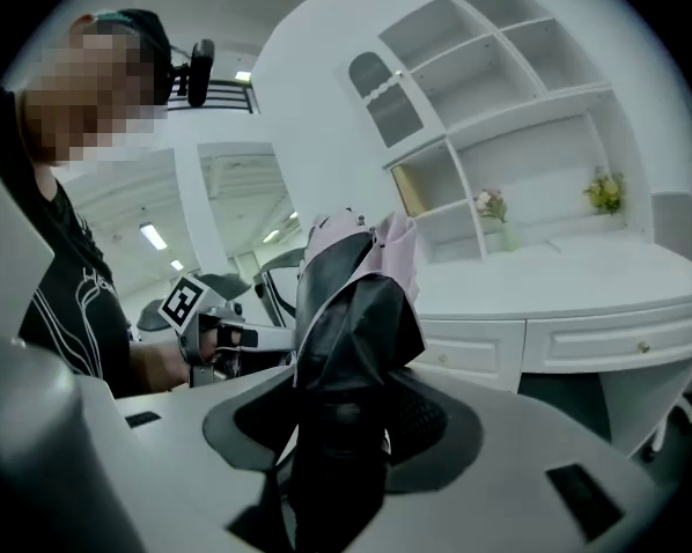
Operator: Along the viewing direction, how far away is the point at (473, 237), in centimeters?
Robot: It's roughly 76.2 cm from the lens.
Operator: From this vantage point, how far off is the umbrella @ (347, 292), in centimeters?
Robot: 9.6 cm.
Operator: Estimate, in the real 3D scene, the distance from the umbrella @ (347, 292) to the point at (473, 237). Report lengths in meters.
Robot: I get 0.947 m.
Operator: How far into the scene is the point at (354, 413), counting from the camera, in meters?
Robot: It's 0.083 m away.
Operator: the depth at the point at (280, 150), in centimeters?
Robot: The camera is 148.2 cm from the point at (280, 150).
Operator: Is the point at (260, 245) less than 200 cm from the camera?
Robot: No.
